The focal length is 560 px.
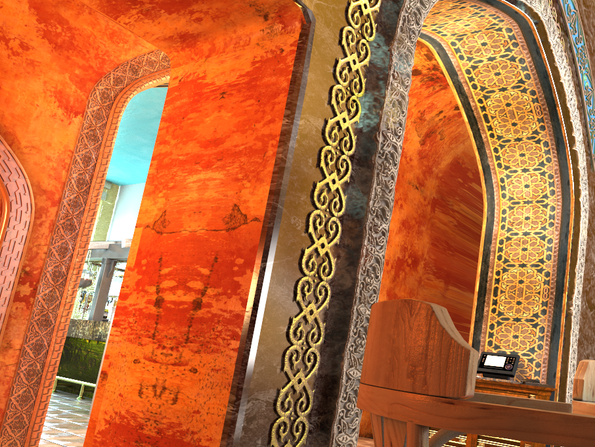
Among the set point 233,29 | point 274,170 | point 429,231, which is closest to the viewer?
point 274,170

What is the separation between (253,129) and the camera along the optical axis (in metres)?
2.97

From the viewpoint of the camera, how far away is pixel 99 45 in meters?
5.68

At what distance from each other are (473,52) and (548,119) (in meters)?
1.10

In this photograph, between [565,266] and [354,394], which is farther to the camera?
[565,266]

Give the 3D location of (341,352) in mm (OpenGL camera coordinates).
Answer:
(240, -692, -2986)

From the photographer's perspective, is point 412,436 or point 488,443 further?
point 488,443

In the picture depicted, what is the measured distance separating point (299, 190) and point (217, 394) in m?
1.02

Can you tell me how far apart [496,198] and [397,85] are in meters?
3.87

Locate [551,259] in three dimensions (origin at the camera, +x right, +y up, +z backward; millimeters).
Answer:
(2871, -391, -5958)

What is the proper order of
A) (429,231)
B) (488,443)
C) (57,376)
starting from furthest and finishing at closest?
1. (57,376)
2. (429,231)
3. (488,443)

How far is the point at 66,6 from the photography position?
18.0 ft

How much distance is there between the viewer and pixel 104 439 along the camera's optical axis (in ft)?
10.1

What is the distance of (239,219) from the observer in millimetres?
2842

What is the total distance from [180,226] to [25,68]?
2.88 m

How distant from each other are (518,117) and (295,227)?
4195 millimetres

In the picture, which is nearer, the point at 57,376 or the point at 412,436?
the point at 412,436

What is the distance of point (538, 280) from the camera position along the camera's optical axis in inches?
236

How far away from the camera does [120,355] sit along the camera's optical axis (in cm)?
320

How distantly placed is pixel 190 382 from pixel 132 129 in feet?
27.1

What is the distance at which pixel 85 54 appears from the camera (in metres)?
5.58

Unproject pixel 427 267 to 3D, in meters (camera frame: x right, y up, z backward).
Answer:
(2.25, -0.76, -9.54)

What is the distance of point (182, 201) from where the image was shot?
3214 millimetres
